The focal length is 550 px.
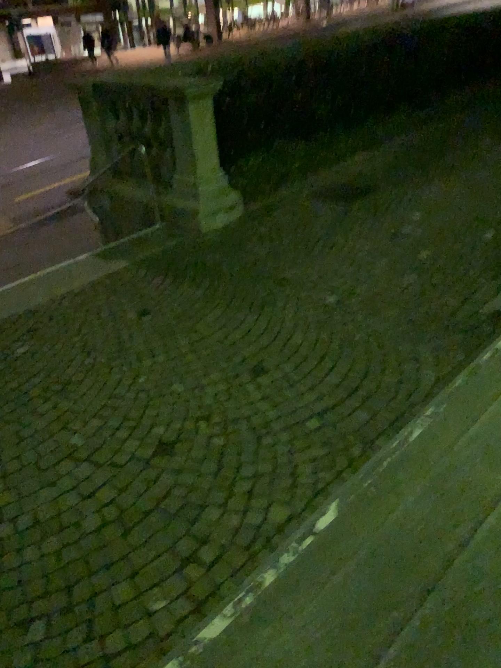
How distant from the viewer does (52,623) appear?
86.7 inches

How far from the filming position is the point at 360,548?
2.10m

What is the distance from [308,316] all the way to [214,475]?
1.66m

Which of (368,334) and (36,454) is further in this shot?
(368,334)

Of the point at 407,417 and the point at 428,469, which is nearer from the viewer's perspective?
the point at 428,469

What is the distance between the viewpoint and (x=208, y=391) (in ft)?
11.3

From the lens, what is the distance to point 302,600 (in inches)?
79.8

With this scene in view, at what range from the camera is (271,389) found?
337 cm

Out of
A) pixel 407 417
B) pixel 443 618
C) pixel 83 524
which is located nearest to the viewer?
pixel 443 618

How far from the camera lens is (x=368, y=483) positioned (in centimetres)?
252

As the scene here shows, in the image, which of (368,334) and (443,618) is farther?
(368,334)

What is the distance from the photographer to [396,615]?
175 cm

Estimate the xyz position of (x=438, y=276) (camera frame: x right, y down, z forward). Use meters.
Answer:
(1.45, -0.38, 4.23)

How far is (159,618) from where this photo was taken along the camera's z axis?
213 centimetres

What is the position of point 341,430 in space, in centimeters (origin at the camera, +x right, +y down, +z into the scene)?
(50, 56, 299)

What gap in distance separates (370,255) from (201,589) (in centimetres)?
313

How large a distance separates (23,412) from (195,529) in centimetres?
159

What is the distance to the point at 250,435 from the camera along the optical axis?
303 cm

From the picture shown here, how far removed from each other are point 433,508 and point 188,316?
8.67 ft

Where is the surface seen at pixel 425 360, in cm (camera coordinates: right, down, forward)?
(111, 21, 347)

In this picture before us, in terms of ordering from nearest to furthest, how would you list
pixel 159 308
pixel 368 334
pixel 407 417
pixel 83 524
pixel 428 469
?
pixel 428 469 → pixel 83 524 → pixel 407 417 → pixel 368 334 → pixel 159 308

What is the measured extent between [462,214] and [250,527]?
12.0ft

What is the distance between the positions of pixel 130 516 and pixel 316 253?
2863 millimetres
